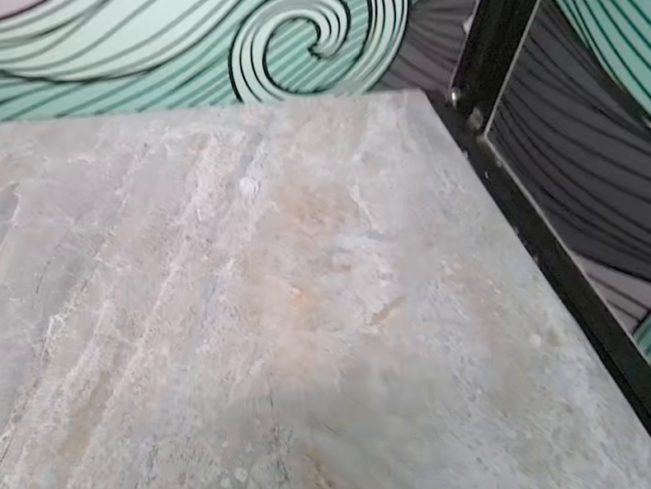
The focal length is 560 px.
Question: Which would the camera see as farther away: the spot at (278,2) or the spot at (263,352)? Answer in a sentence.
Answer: That's the spot at (278,2).

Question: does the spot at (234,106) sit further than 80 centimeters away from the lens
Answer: No.

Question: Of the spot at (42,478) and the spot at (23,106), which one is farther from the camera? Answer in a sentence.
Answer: The spot at (23,106) lies farther out.

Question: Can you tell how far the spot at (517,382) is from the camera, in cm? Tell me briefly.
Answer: Depth: 29.8 centimeters.

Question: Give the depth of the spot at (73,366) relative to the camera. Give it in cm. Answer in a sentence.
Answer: The camera is 26.1 centimeters from the spot at (73,366).

